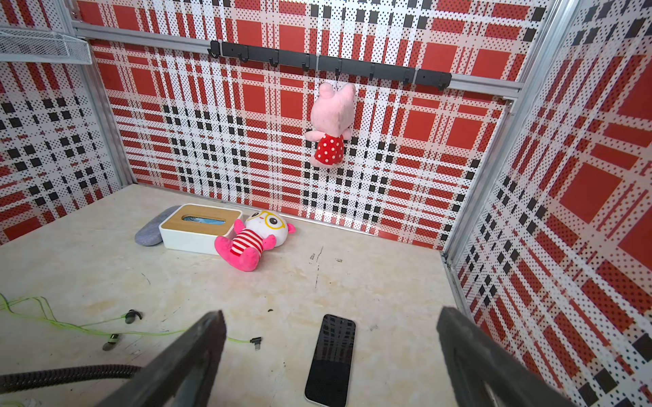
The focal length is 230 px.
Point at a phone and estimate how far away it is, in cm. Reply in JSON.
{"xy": [327, 385], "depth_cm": 38.5}
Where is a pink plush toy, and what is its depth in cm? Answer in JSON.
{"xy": [333, 108], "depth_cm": 54.3}
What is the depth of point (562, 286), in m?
0.366
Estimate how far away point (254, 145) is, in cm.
75.0
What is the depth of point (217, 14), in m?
0.589
